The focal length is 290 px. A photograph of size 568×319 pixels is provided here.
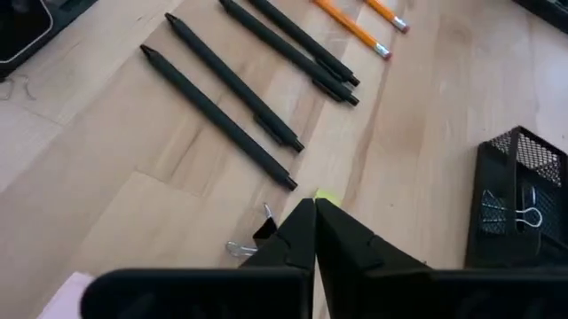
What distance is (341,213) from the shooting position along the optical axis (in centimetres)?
8.8

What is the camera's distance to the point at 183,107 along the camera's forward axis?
19.6cm

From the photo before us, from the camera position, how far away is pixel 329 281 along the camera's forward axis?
0.085 m

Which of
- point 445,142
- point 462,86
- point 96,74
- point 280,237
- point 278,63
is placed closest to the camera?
point 280,237

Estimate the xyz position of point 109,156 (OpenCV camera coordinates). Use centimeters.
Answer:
(-10.5, -0.3, 17.0)

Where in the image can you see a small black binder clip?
(263, 232)

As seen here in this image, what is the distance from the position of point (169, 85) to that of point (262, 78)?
0.226 ft

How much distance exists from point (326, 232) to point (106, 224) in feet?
0.440

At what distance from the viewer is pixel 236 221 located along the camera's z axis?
17.8cm

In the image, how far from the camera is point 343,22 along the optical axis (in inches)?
10.96

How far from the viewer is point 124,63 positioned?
195mm

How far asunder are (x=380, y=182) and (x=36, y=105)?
0.232 m

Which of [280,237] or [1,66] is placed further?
[1,66]

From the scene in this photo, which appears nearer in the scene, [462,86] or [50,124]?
[50,124]

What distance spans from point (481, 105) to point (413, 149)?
0.119 meters

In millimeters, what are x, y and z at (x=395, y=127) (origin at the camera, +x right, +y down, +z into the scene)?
(95, -29, 249)

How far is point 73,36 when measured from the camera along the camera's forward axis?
0.190 metres

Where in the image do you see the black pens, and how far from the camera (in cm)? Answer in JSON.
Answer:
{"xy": [237, 86], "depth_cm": 20.8}

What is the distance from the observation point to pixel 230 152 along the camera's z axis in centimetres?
19.4
